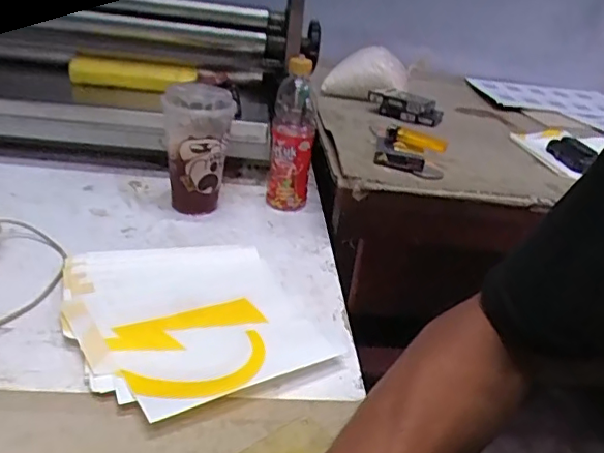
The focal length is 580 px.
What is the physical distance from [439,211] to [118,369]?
0.410 meters

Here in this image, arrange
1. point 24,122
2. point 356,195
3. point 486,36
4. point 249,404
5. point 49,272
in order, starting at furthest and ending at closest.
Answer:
point 486,36 > point 24,122 > point 356,195 > point 49,272 > point 249,404

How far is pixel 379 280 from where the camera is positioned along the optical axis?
2.416ft

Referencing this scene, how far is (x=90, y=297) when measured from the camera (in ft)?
1.762

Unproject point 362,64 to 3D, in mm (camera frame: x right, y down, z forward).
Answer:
(112, -299, 1069)

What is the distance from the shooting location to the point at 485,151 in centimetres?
89.3

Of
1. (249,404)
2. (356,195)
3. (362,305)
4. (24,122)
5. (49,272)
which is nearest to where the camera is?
(249,404)

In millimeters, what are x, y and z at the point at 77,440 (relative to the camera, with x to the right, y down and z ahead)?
(-153, 145, 399)

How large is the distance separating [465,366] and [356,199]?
0.331 meters

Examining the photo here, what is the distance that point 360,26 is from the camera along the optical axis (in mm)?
991

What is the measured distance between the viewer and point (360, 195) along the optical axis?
2.193ft

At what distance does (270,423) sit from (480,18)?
1078mm

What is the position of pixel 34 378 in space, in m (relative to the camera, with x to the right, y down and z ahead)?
(-0.208, 0.118, 0.456)

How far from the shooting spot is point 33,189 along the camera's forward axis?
0.813 meters

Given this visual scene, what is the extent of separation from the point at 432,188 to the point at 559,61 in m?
0.869

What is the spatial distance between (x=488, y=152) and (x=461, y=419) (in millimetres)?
620

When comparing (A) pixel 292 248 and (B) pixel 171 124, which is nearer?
(A) pixel 292 248

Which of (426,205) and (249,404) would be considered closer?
(249,404)

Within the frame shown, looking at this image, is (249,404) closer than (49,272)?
Yes

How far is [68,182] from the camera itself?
0.842 metres

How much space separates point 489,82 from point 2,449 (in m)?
1.202

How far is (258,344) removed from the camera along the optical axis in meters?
0.487

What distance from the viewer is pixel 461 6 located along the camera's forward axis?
1198mm
